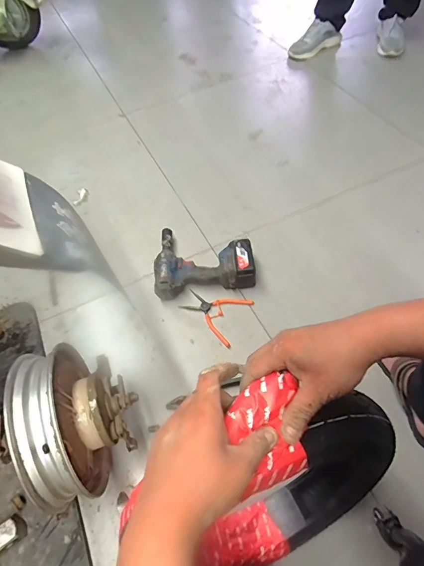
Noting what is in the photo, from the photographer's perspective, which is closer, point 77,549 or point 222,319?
point 77,549

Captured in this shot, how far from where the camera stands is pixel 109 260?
1.093 m

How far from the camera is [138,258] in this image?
109.5cm

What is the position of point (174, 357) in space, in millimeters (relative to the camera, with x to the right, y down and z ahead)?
(-89, 177, 889)

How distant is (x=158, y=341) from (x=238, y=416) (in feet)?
1.924

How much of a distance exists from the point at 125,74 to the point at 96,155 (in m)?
0.697

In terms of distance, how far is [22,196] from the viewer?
0.568 m

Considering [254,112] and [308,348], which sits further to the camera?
[254,112]

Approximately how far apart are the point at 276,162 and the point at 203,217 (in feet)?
1.142

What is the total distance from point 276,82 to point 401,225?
37.37 inches

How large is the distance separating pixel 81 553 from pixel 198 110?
1553 mm

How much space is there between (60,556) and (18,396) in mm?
323

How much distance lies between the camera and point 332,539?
66.6 cm

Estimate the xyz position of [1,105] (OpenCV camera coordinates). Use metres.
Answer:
(-1.063, -0.894, 1.882)

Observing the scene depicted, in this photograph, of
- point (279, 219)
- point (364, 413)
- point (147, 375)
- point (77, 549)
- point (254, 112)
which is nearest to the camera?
point (364, 413)

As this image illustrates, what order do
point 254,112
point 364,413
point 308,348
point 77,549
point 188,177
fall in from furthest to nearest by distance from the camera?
point 254,112 > point 188,177 > point 77,549 > point 364,413 > point 308,348

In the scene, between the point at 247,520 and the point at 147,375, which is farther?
the point at 147,375

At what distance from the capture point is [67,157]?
1.457m

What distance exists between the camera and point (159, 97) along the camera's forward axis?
1.672m

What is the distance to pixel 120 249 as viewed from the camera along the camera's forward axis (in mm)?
1118

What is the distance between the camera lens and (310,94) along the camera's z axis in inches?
64.48

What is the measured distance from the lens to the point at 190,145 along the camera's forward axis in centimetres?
145.8

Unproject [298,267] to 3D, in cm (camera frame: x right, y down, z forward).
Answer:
(23.7, -4.2, 102.5)
